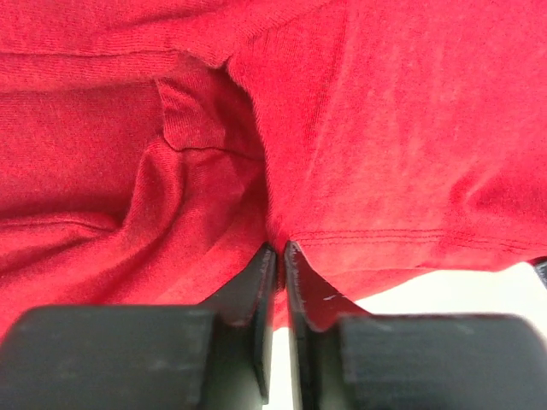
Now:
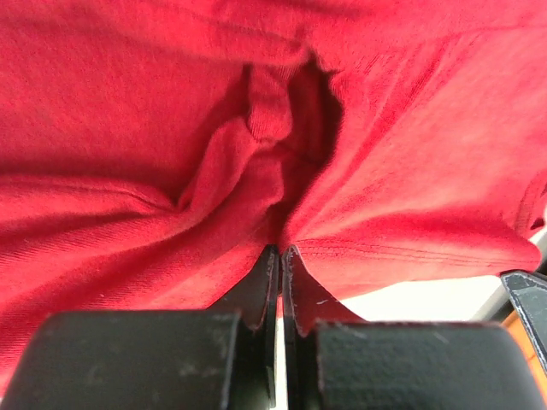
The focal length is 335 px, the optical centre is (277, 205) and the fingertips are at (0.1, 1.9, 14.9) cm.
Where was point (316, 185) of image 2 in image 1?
[274, 179]
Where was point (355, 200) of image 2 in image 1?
[335, 185]
